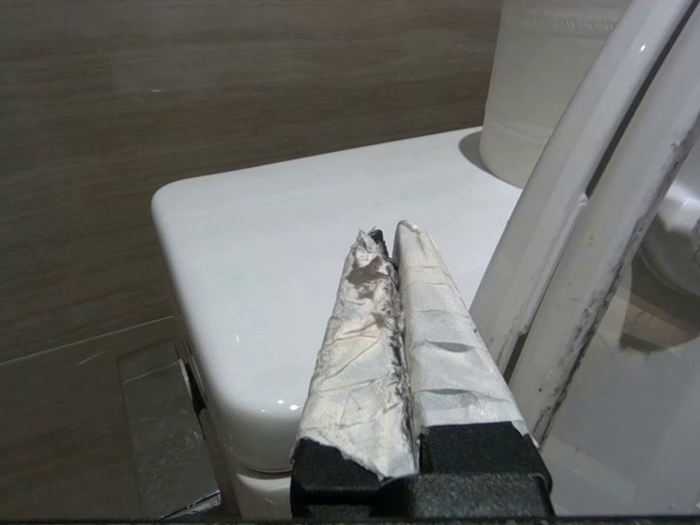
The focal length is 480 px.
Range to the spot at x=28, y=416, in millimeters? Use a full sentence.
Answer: The camera is separated from the spot at x=28, y=416 by 446mm.
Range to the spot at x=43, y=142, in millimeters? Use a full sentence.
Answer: The camera is separated from the spot at x=43, y=142 by 341mm.
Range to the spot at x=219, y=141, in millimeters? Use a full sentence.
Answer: The camera is separated from the spot at x=219, y=141 by 392mm.
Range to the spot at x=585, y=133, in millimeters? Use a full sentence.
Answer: The camera is separated from the spot at x=585, y=133 by 110mm.
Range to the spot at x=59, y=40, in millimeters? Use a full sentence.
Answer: The camera is separated from the spot at x=59, y=40 by 318mm.
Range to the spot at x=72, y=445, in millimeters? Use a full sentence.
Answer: The camera is separated from the spot at x=72, y=445 by 482mm.
